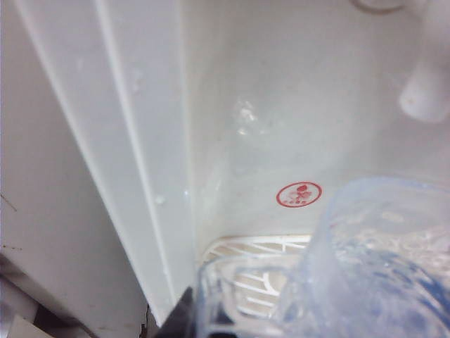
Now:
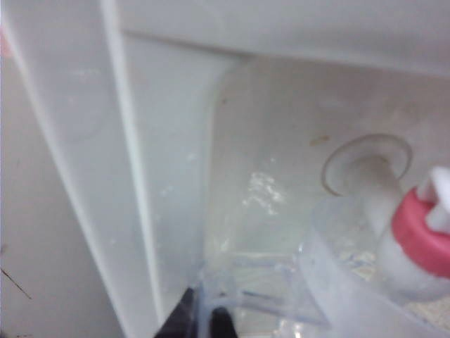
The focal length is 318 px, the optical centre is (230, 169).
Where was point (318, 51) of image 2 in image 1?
out of view
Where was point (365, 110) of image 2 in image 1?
out of view
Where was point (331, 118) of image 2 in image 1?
out of view
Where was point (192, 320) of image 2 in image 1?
on the gripper
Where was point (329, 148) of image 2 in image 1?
out of view
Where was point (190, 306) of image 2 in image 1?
on the gripper
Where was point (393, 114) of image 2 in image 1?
out of view
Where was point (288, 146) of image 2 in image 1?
out of view
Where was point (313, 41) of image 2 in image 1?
out of view
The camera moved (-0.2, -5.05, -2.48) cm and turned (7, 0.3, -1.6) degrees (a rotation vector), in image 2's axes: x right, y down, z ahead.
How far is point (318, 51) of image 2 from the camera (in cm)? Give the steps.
In image 1: out of view, so can't triangulate
Depth ~ 11.6 cm
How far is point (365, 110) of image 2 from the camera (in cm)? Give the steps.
In image 1: out of view, so can't triangulate
Depth ~ 12.6 cm
